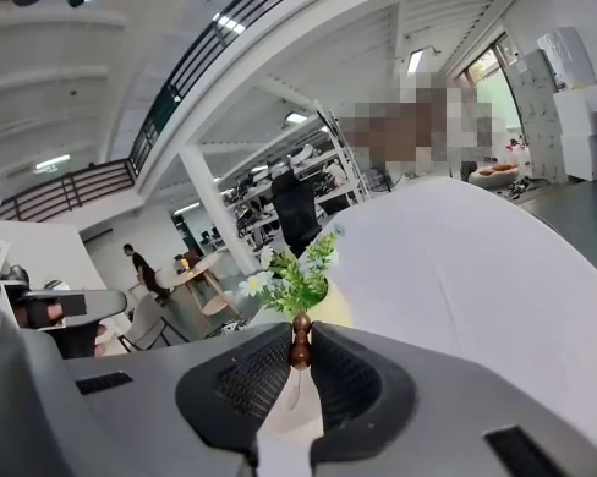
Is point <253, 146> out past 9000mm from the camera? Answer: No.
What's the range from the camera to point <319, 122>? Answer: About 221.7cm.
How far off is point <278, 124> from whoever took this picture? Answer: Maybe 477.5cm.
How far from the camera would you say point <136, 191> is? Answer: About 421.3cm.
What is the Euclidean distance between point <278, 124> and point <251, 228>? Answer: approx 350.4cm
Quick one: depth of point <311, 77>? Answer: I'd say 301.8cm.
